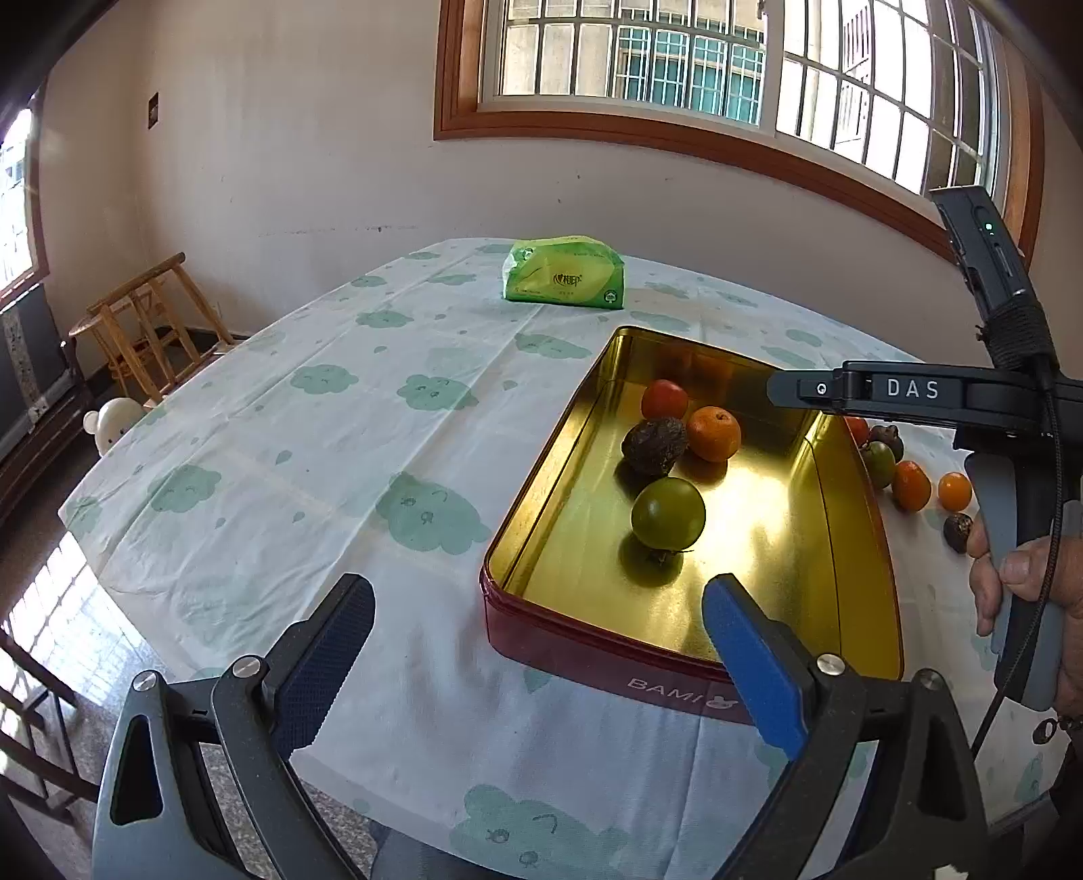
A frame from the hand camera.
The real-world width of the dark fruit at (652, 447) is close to 33 millimeters.
